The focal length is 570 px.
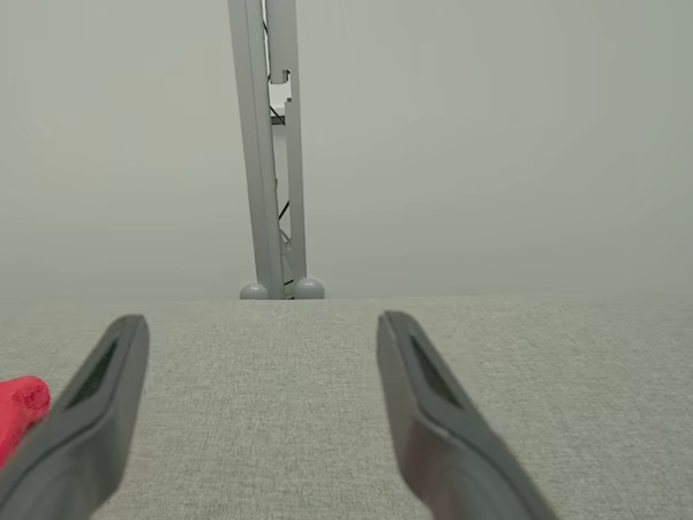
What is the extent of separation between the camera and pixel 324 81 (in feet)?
2.144

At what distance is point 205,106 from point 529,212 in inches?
15.86

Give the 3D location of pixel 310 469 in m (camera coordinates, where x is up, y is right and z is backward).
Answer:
(-0.098, -0.017, -0.264)

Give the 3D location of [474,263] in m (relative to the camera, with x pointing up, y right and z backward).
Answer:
(-0.005, 0.156, -0.751)

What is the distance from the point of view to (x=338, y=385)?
0.328 m

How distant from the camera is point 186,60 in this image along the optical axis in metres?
0.627

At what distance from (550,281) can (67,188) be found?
61.7 centimetres

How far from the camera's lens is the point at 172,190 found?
0.688 meters

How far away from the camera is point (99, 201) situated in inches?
27.04

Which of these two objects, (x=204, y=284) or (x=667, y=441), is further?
(x=204, y=284)

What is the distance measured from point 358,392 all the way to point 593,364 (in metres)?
0.143

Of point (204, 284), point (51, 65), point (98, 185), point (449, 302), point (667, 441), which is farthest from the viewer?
point (204, 284)

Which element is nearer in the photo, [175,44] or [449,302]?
[449,302]

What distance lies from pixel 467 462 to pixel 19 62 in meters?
0.714

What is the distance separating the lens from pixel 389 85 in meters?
0.658

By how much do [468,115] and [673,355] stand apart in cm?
37.8

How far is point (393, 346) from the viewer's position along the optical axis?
0.097m

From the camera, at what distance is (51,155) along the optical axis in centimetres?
66.0

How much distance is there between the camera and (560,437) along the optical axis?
0.966 feet

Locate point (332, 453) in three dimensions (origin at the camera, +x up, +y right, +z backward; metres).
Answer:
(-0.094, -0.007, -0.275)

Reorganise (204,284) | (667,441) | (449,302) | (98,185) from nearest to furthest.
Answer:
(667,441), (449,302), (98,185), (204,284)

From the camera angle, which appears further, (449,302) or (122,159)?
(122,159)

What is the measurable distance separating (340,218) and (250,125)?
6.30 inches
